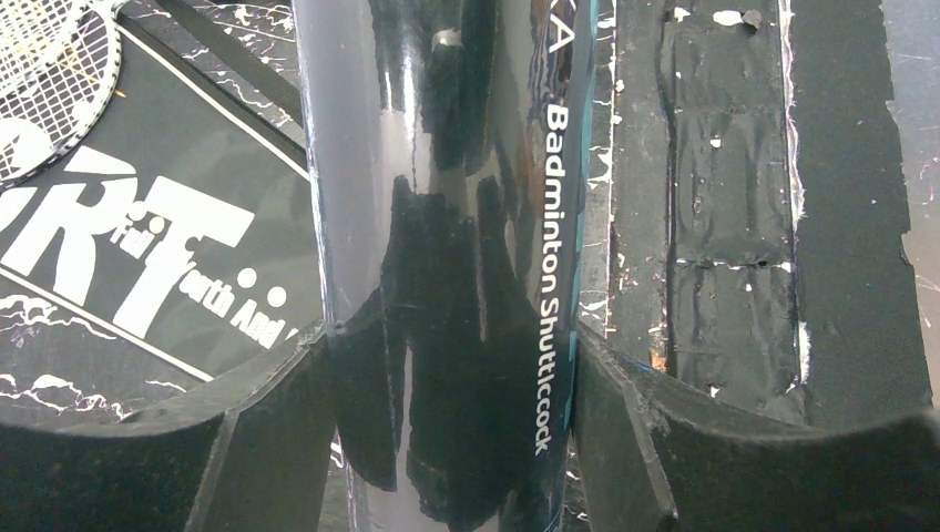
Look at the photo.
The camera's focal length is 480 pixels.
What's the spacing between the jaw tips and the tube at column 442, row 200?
66 millimetres
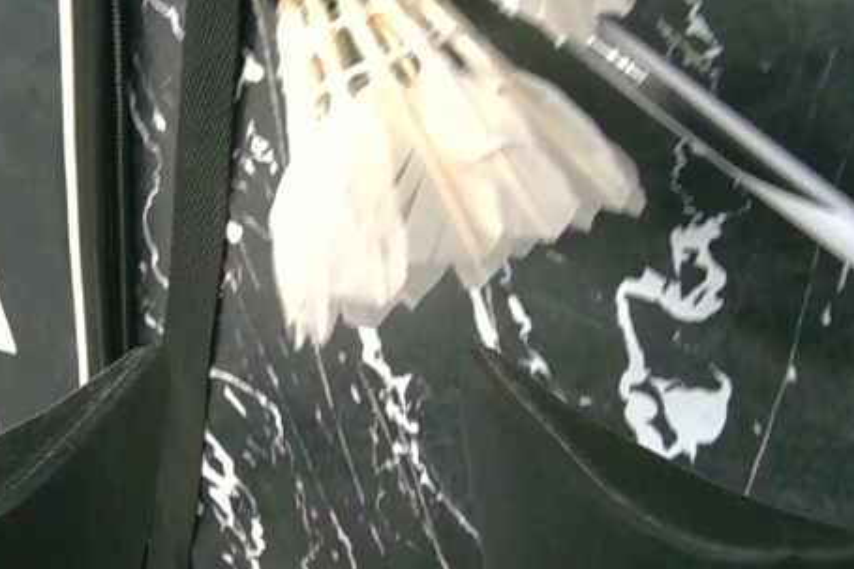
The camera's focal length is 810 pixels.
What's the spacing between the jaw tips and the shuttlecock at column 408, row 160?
49 millimetres
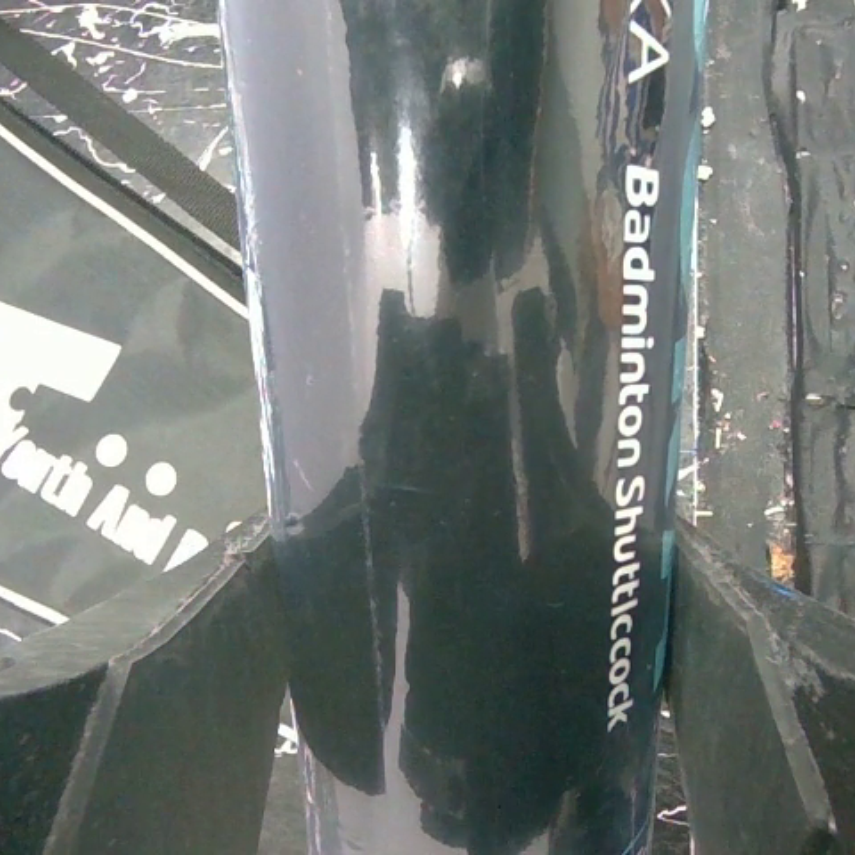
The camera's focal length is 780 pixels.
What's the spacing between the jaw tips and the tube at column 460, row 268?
70 millimetres
